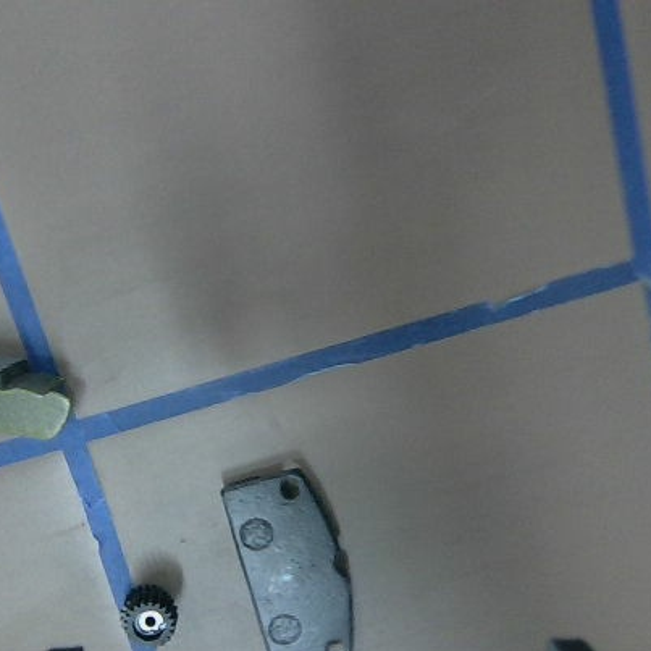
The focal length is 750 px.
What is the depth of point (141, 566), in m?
0.320
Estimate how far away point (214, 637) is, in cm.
32.7
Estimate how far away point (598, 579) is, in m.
0.319
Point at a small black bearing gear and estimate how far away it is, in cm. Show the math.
Position in the image: (147, 613)
Edges: (149, 585), (149, 645)
Span in pixels = 645 - 585 = 60 px
Real span ≈ 2.4 cm
Distance from the camera = focal length * real span / span in pixels = 750 * 2.4 / 60 = 30.0 cm
